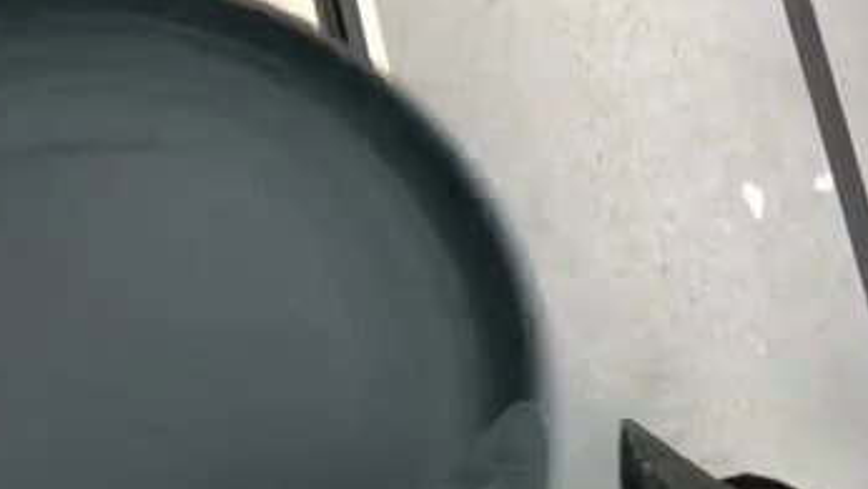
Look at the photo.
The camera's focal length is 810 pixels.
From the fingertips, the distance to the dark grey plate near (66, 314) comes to 6.0 inches.
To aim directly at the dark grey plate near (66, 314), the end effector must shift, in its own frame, down.
